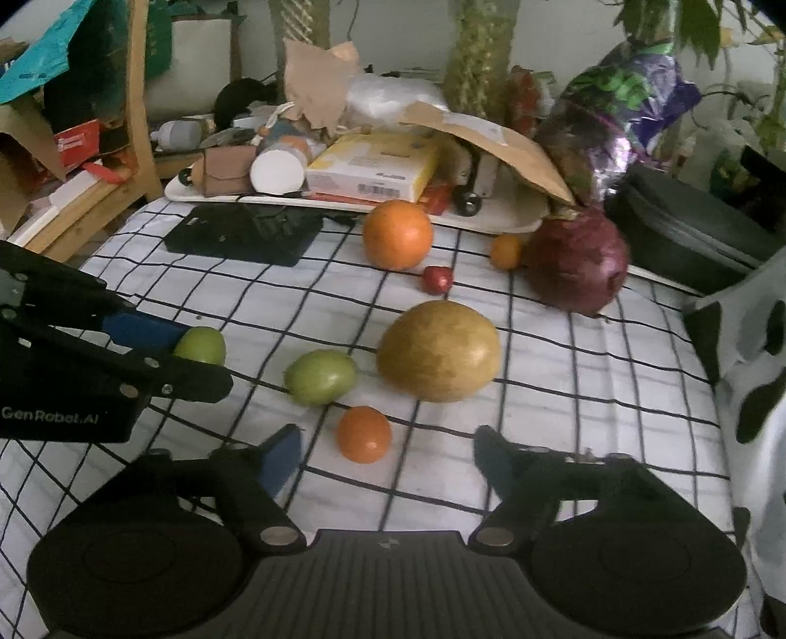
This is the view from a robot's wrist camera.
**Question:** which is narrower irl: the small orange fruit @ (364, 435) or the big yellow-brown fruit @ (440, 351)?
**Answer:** small orange fruit

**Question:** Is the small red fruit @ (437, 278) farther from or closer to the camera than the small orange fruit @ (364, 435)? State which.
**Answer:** farther

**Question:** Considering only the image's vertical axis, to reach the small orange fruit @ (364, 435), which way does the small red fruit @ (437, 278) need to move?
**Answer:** down

